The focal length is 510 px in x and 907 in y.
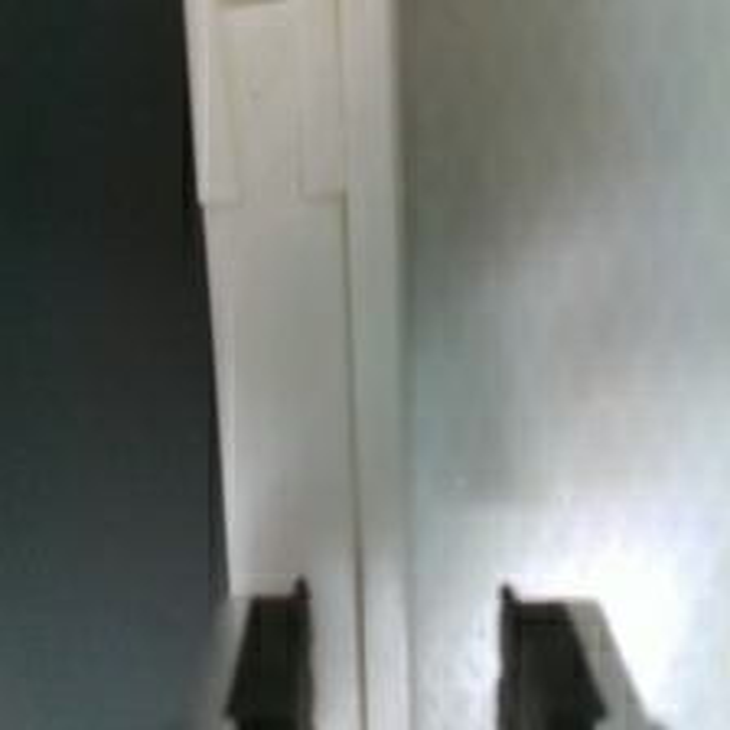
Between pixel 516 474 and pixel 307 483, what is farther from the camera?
pixel 516 474

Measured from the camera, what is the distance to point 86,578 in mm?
122

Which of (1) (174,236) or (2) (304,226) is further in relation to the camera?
(1) (174,236)

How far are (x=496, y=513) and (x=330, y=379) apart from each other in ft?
0.15

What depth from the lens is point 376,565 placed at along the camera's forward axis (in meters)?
0.08

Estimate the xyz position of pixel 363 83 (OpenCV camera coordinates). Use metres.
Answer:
(-0.001, -0.022, 0.073)

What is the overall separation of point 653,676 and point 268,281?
9.0 centimetres

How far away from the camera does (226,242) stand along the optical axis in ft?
0.25

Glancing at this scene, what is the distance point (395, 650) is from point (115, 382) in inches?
2.79

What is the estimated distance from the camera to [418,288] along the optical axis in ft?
0.33

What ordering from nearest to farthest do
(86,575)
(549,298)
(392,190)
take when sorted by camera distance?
(392,190) → (549,298) → (86,575)

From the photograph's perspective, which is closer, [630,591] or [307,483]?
[307,483]

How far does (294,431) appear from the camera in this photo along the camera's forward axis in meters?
0.08

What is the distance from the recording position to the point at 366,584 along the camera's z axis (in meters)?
0.08

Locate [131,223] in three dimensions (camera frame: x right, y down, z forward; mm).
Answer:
(-50, -16, 108)

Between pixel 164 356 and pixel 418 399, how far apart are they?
55mm

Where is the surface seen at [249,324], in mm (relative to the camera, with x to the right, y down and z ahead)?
(-19, -3, 79)

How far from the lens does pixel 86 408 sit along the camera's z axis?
116 millimetres

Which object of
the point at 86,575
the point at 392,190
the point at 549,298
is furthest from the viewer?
the point at 86,575

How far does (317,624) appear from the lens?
85 millimetres

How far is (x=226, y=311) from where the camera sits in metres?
0.08

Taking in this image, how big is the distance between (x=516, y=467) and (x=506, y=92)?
0.04 m
